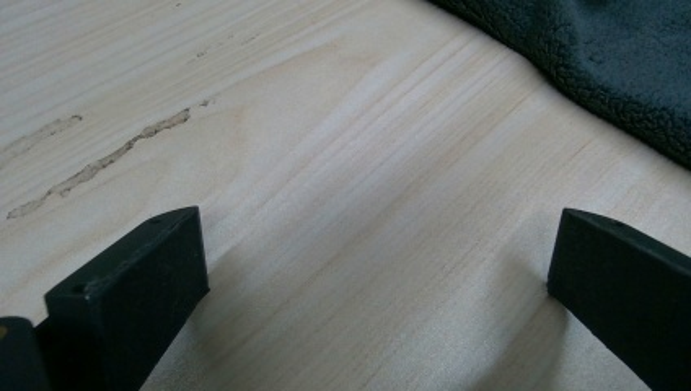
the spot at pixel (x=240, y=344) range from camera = 9 centimetres
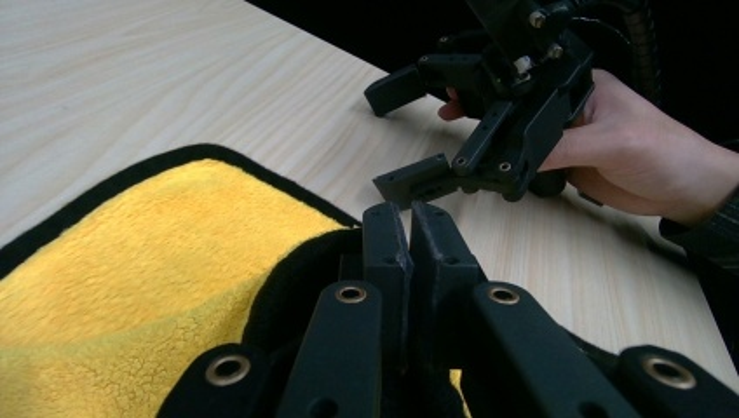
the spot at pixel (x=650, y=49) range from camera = 20 centimetres
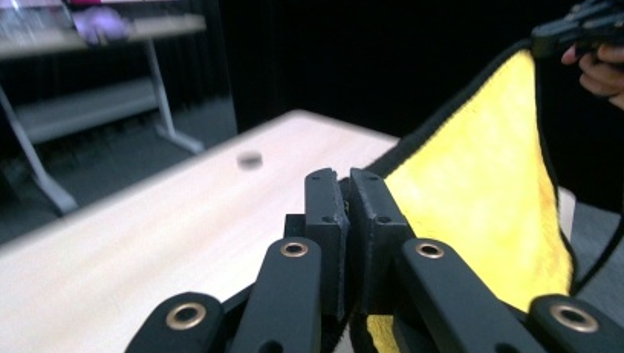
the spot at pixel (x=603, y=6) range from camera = 33 centimetres
